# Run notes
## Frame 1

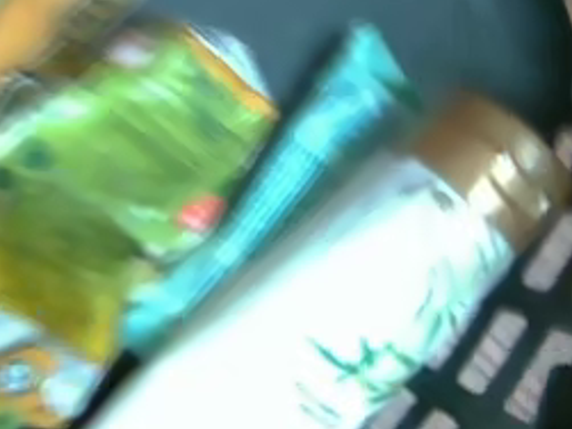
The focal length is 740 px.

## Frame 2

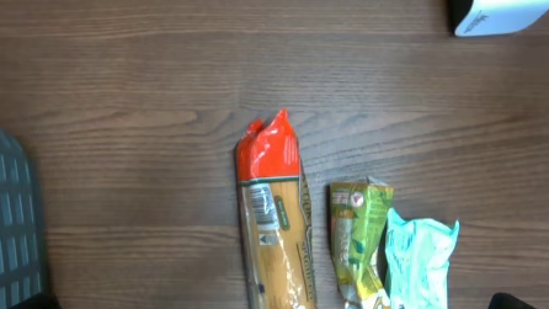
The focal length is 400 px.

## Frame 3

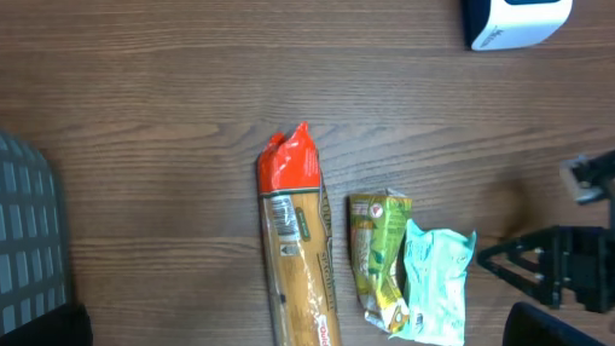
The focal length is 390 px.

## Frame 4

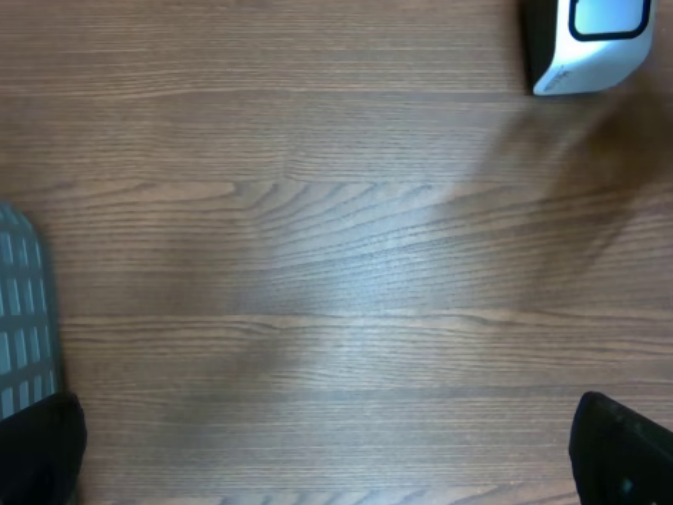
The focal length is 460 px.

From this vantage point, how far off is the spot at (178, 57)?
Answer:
43.2 cm
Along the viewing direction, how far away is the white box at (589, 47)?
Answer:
40.5 cm
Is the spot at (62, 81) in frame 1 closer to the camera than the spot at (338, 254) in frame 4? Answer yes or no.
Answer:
yes
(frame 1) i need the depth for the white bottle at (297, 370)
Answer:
21.3 cm
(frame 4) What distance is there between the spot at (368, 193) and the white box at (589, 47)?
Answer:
22.8 cm
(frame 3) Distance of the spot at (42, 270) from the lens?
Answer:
31.5 cm
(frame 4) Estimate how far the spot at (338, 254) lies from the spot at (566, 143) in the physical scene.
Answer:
25.4 cm
